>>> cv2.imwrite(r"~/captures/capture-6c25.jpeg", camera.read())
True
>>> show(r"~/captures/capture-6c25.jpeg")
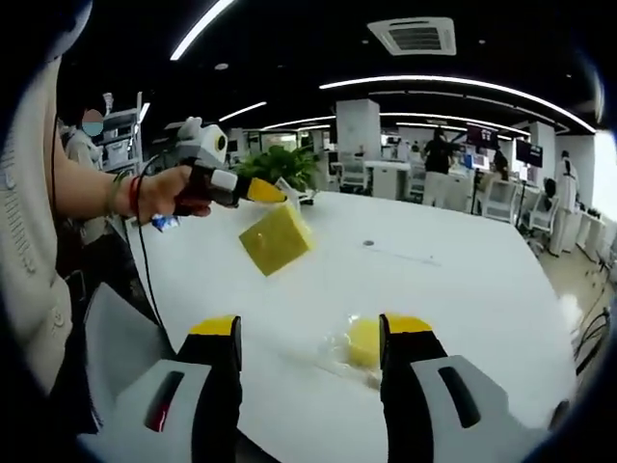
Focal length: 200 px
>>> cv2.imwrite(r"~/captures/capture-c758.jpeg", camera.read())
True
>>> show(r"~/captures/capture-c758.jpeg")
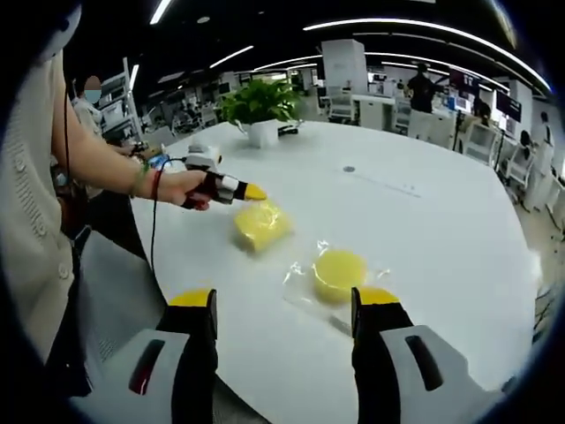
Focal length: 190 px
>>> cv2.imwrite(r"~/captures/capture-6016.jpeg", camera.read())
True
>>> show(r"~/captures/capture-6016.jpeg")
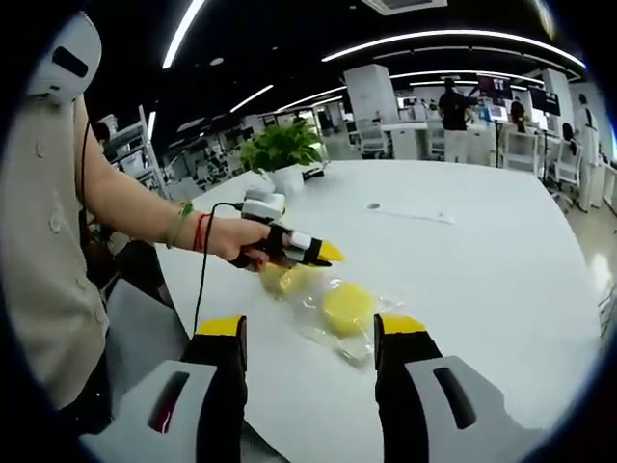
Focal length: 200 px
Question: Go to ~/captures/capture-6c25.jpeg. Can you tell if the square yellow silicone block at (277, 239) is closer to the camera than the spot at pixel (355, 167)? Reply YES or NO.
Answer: YES

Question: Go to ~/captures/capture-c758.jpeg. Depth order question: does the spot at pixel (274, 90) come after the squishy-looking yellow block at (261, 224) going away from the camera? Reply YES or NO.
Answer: YES

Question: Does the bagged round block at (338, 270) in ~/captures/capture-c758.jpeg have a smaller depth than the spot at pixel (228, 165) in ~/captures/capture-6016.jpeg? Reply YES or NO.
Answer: YES

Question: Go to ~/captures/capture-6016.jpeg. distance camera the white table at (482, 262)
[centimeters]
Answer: around 29 cm

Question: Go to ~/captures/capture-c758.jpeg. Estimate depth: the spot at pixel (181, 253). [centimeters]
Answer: around 37 cm

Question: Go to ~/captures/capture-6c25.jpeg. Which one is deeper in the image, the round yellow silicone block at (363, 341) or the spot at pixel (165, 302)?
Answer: the spot at pixel (165, 302)

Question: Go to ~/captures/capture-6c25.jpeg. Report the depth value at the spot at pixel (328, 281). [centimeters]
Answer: around 48 cm

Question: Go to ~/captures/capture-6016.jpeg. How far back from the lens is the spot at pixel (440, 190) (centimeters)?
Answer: around 59 cm

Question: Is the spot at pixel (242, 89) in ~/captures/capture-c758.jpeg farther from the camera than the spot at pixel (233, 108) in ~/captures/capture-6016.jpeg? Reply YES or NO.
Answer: NO

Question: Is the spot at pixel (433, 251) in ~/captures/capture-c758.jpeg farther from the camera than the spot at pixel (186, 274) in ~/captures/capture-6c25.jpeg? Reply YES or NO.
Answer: NO

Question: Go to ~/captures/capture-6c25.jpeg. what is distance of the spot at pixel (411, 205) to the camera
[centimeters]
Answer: around 103 cm

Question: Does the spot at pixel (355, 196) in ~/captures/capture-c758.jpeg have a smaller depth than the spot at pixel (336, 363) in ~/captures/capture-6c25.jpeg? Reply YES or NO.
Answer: NO

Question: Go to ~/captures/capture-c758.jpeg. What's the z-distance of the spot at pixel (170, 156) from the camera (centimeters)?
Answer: around 109 cm

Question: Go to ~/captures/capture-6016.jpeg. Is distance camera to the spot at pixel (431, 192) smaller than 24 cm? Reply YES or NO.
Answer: NO

